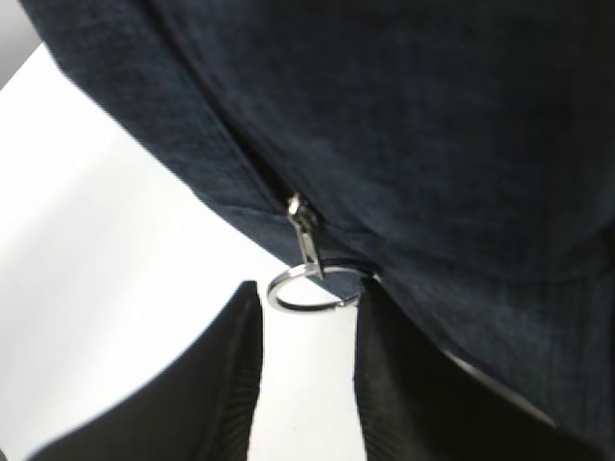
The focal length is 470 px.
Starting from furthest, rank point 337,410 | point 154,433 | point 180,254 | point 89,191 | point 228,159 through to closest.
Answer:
point 89,191 > point 180,254 > point 337,410 > point 228,159 > point 154,433

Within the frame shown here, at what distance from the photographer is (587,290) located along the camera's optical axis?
0.07 m

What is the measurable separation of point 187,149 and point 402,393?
2.33 inches

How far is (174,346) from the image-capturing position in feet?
0.74

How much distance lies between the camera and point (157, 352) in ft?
0.76

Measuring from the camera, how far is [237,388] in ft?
0.28

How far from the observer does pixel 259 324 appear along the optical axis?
4.27 inches

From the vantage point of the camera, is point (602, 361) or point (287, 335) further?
point (287, 335)

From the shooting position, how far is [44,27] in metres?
0.08

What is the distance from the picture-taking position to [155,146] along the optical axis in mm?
96

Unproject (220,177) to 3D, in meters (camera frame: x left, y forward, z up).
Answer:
(0.018, 0.098, 0.011)

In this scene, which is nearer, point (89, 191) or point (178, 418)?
point (178, 418)

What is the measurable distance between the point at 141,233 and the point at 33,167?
0.21 metres

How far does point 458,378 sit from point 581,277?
25 mm

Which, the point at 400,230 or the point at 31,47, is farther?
the point at 31,47

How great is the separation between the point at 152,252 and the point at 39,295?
0.325 feet

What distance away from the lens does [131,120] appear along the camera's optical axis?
9.1 centimetres

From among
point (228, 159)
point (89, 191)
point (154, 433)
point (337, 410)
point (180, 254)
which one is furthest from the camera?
point (89, 191)

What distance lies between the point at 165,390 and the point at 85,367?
209 millimetres

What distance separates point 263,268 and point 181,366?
0.14 metres

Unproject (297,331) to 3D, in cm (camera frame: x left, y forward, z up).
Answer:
(0.4, 19.6, -4.1)

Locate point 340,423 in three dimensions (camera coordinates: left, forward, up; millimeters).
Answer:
(-12, 168, -67)

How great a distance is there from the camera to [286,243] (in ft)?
0.38
